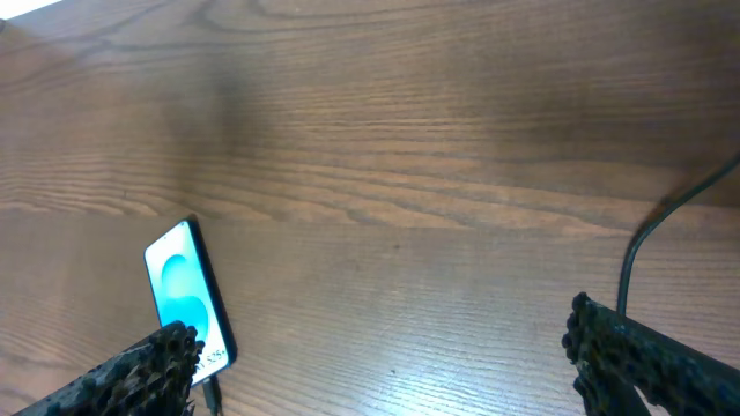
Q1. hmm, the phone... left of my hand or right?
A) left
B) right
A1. A

